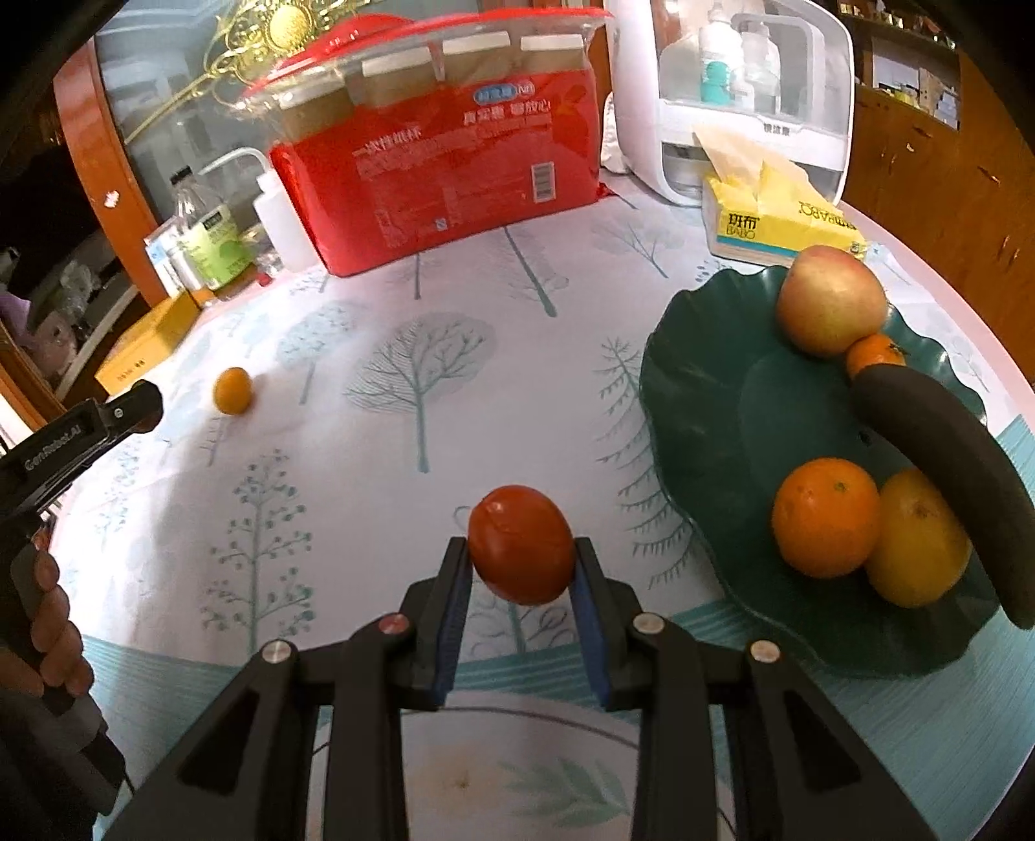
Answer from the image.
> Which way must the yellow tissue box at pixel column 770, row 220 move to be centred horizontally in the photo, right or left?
Left.
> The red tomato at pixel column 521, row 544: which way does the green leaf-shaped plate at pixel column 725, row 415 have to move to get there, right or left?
Left.
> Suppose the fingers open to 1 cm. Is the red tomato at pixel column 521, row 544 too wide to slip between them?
Yes.
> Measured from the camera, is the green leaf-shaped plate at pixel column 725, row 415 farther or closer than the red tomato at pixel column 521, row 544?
Farther.
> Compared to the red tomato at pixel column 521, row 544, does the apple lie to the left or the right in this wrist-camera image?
Right.
